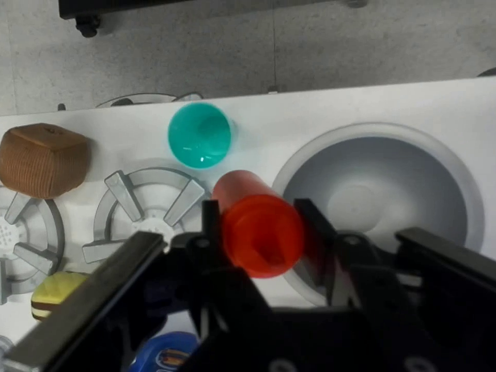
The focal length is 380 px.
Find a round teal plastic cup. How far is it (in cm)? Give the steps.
Location: (200, 136)
Edges: (199, 102), (199, 169)
Span in pixels = 169 - 102 = 67 px
Physical span ~ 5.1 cm
Distance = focal length * physical span / span in pixels = 380 * 5.1 / 67 = 28.9 cm
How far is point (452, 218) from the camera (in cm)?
30.2
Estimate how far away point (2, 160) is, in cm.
31.7
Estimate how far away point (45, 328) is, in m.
0.09
